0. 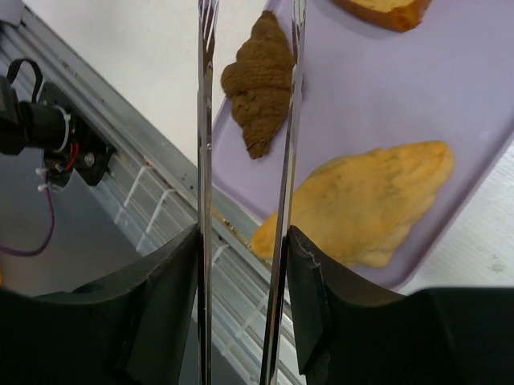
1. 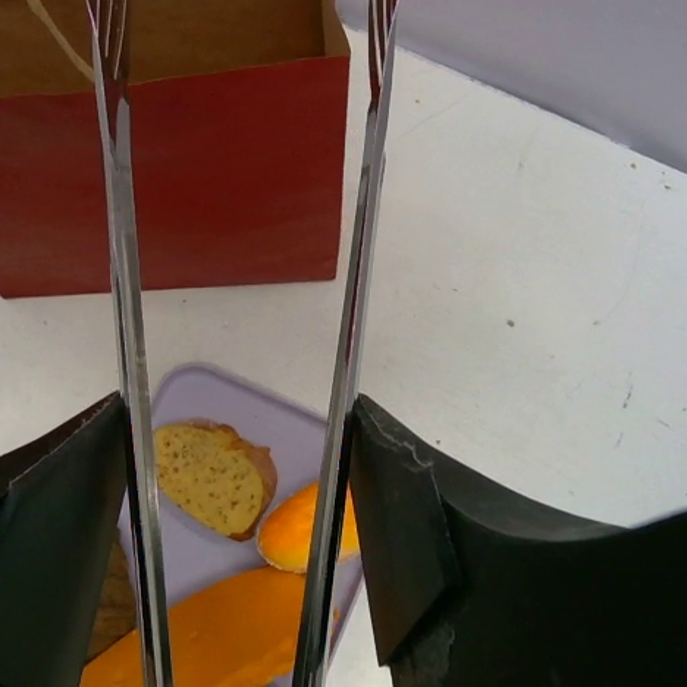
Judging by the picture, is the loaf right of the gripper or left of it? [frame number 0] right
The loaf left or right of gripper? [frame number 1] left
